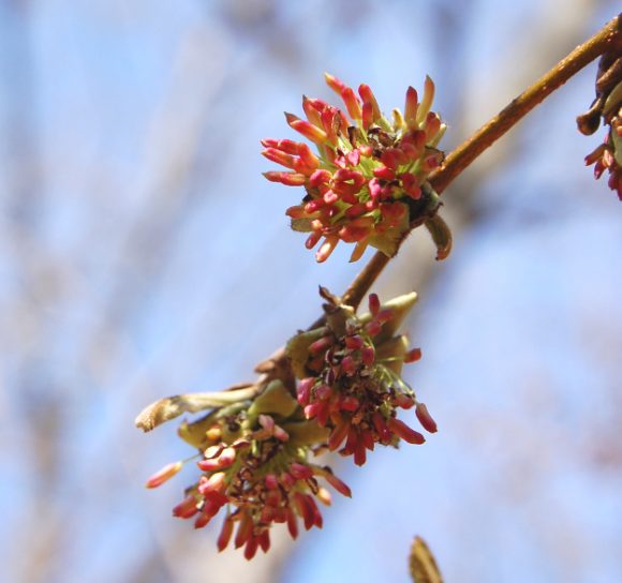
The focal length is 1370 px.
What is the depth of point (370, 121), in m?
0.102
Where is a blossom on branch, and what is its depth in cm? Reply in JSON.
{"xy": [254, 471], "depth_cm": 10.9}
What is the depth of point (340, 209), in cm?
10.1
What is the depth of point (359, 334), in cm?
10.3
